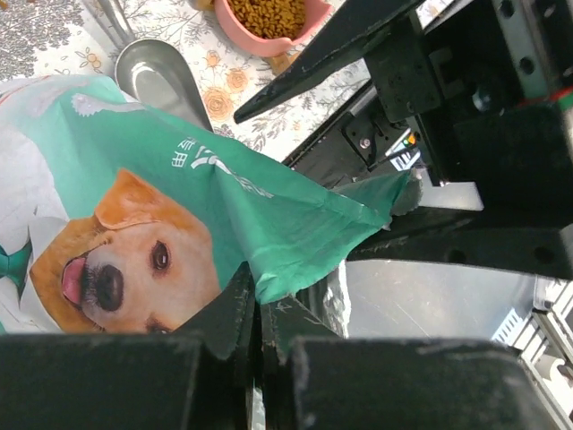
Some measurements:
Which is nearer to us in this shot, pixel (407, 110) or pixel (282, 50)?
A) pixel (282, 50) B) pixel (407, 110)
B)
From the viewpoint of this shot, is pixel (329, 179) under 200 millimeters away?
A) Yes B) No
B)
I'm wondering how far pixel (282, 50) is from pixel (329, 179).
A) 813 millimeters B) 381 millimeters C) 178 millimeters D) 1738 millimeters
C)
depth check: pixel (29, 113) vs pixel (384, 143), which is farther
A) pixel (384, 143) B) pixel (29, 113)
A)
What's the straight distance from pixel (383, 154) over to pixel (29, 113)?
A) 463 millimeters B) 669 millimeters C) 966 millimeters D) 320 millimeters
A)
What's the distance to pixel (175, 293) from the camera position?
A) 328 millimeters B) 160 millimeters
B)
